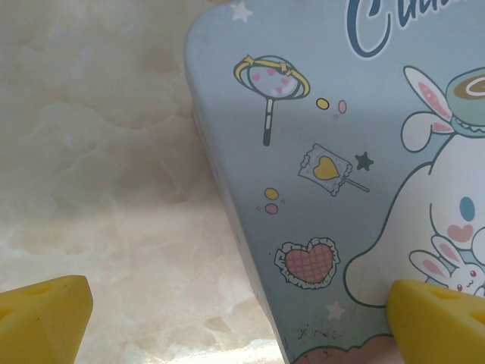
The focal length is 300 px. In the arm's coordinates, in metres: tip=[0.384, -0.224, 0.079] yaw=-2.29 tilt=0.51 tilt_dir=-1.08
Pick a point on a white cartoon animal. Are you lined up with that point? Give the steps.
White cartoon animal: at (440, 200)
Where the gripper would land: (215, 251)
Gap right in the image ≈ 0.060 m
Gap up in the image ≈ 0.030 m
Image right, in the arm's axes = (cos(yaw), sin(yaw)) = (cos(-2.29), sin(-2.29)) = (-0.659, -0.752)
Image up, in the arm's axes = (-sin(yaw), cos(yaw)) = (0.752, -0.659)
Move = gap right × image right + gap up × image up = 0.060 × (-0.659, -0.752) + 0.030 × (0.752, -0.659) = (-0.017, -0.065) m
New position = tip + move = (0.384, -0.224) + (-0.017, -0.065) = (0.367, -0.289) m
Distance to move = √((-0.017)² + (-0.065)²) = 0.067 m
Lined up (within 0.02 m)? 0.067 ≥ 0.02, so no
